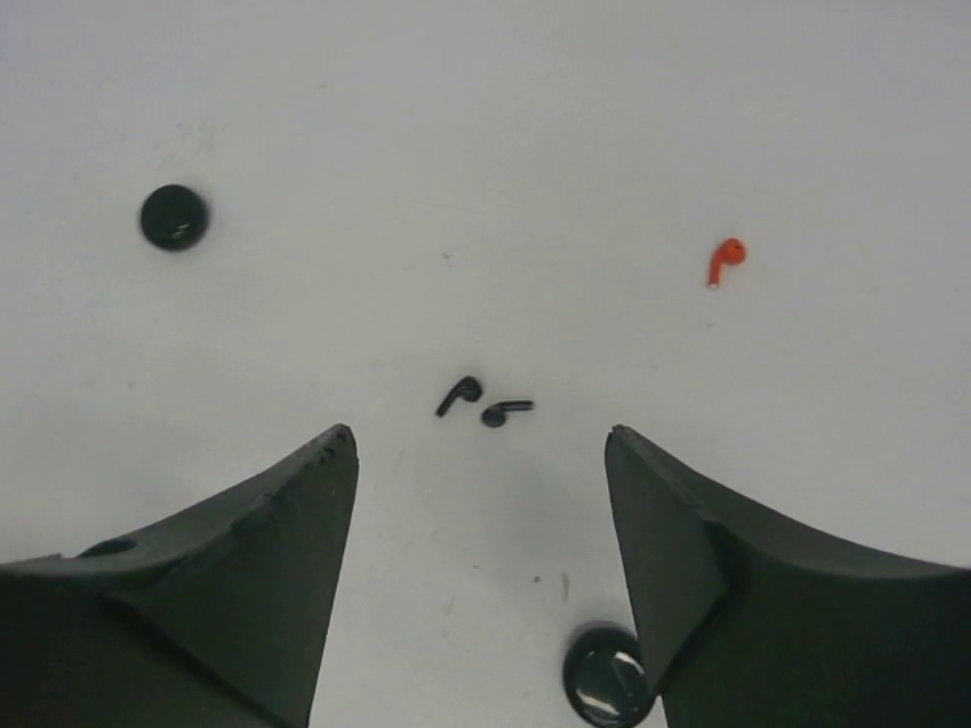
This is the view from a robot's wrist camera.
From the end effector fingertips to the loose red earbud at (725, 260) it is 26.4cm.
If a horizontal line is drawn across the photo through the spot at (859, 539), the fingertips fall above it.
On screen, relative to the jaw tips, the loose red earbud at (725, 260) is higher.
